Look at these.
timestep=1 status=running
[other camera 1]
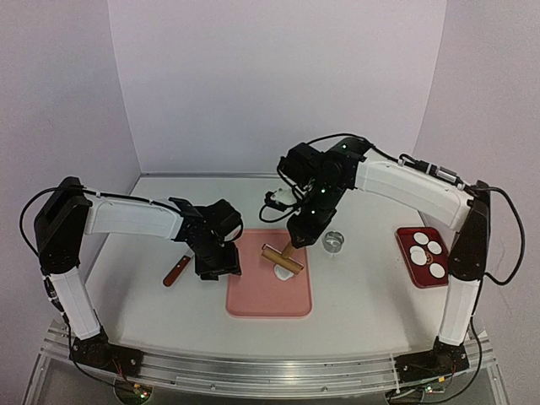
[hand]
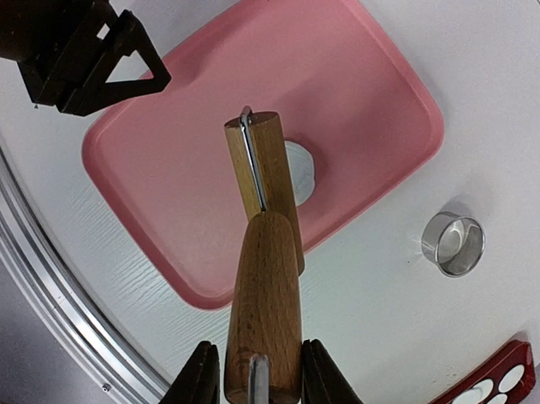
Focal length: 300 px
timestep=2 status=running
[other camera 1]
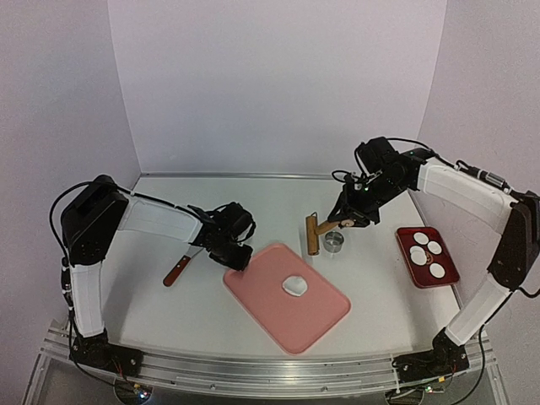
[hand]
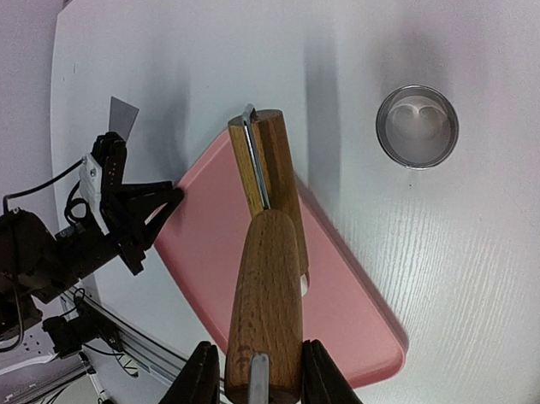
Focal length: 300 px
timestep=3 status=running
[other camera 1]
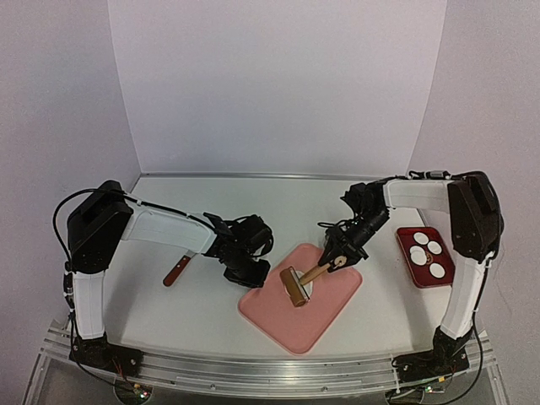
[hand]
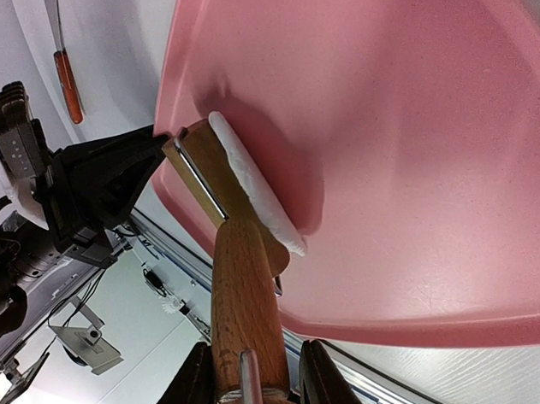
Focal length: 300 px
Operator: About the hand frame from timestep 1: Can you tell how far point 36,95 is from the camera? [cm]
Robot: Point 36,95 lies at roughly 12.1 centimetres from the camera.
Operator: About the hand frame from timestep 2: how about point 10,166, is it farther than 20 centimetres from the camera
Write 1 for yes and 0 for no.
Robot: 1
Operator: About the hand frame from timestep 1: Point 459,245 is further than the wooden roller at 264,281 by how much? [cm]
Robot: The extra depth of point 459,245 over the wooden roller at 264,281 is 16.7 centimetres.
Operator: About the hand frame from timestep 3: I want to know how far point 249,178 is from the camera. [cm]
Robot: In camera coordinates, point 249,178 has a depth of 14.2 centimetres.
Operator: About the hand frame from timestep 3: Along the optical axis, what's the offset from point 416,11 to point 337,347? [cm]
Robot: The difference in camera distance, point 337,347 minus point 416,11, is 20.8 centimetres.
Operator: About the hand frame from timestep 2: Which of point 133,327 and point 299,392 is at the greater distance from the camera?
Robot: Seen from the camera, of point 133,327 and point 299,392 the further one is point 133,327.
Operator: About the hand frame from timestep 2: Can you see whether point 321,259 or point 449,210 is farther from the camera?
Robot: Of point 321,259 and point 449,210, the one farther from the camera is point 321,259.
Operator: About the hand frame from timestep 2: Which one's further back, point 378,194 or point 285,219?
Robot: Of the two, point 378,194 and point 285,219, the farther is point 378,194.
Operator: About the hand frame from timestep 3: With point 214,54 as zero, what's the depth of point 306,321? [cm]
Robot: Taking point 214,54 as the reference, point 306,321 is farther away by 14.8 centimetres.
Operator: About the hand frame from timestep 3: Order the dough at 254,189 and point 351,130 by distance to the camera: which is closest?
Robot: Of the dough at 254,189 and point 351,130, the shallower in depth is point 351,130.
